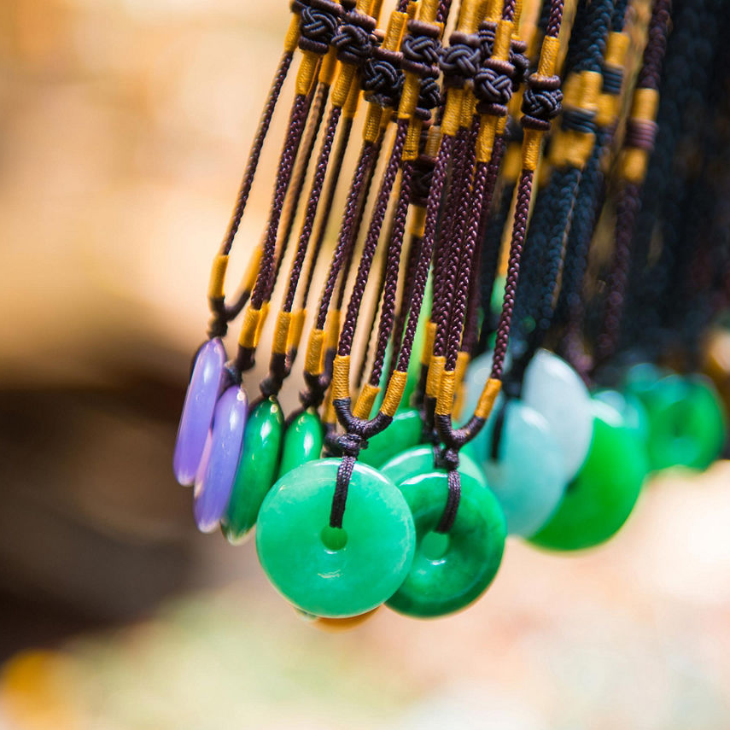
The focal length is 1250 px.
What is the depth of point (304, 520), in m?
0.233
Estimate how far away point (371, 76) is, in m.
0.246
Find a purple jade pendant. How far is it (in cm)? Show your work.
Pixel: (220, 459)
Edge pixels: (204, 531), (236, 386)
Size in pixels = √((236 - 204)² + (531 - 386)²) = 148 px
Real size ≈ 2.9 cm
Distance = focal length × real size / size in pixels = 1250 × 2.9 / 148 = 24.5 cm
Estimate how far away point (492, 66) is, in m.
0.247
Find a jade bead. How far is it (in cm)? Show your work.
Pixel: (329, 550)
Edge pixels: (259, 514), (411, 565)
Size in pixels = √((411 - 259)² + (565 - 514)²) = 160 px
Real size ≈ 3.0 cm
Distance = focal length × real size / size in pixels = 1250 × 3.0 / 160 = 23.4 cm
